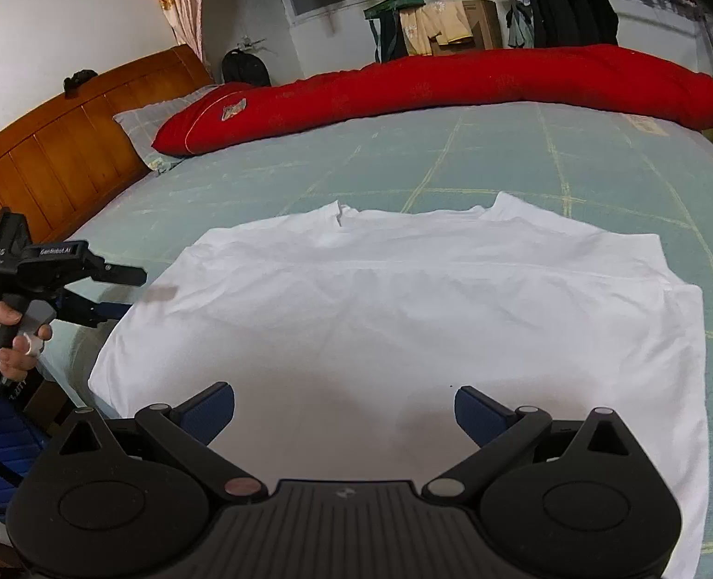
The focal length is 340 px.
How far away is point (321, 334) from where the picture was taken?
0.731 ft

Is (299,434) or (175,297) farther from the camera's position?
(175,297)

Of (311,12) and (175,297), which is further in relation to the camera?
(311,12)

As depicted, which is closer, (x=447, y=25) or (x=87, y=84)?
(x=87, y=84)

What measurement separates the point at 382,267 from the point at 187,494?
0.224 metres

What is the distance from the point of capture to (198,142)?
97.2cm

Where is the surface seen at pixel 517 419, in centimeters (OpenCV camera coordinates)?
(4.8, 3.8, 9.0)

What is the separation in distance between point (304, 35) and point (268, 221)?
2454mm

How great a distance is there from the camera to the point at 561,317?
181 mm

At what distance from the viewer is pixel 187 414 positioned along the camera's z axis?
90mm

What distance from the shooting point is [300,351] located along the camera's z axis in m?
0.217

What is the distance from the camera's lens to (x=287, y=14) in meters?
1.939

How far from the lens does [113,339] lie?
0.280m

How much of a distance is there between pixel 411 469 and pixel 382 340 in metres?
0.082

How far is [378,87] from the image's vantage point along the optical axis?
0.700 metres

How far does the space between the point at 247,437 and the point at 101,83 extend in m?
1.519

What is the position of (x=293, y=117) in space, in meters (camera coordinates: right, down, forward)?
(-0.155, -0.439, 0.797)

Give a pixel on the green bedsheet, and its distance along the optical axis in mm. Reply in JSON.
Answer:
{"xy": [497, 147], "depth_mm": 418}
